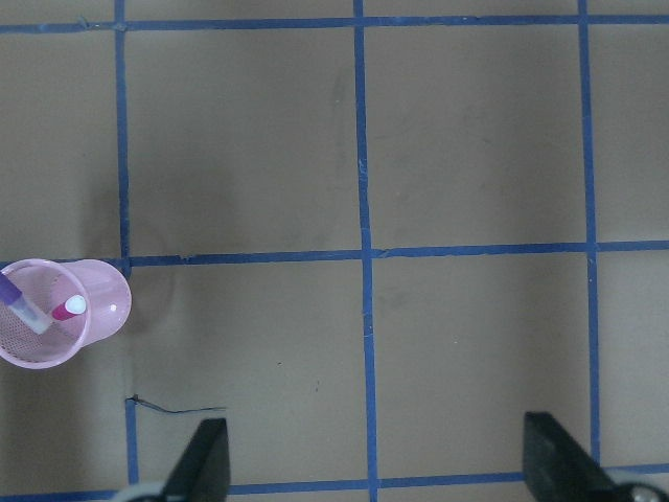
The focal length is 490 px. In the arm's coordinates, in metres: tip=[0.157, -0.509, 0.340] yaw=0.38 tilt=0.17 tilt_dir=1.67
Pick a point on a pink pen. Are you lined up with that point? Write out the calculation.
Pink pen: pixel (73, 307)
Where the gripper would land: (337, 327)
Gap right in the picture ≈ -0.205 m
Gap up in the picture ≈ 0.032 m
Picture right, in the arm's axes = (cos(yaw), sin(yaw)) = (cos(0.38), sin(0.38)) = (0.929, 0.371)
Picture up, in the arm's axes = (-sin(yaw), cos(yaw)) = (-0.371, 0.929)
Move = gap right × picture right + gap up × picture up = -0.205 × (0.929, 0.371) + 0.032 × (-0.371, 0.929) = (-0.202, -0.046) m
Target = tip + move = (0.157, -0.509) + (-0.202, -0.046) = (-0.045, -0.555) m
Length of the move = √((-0.202)² + (-0.046)²) = 0.207 m
Lined up (within 0.02 m)? 0.207 ≥ 0.02, so no
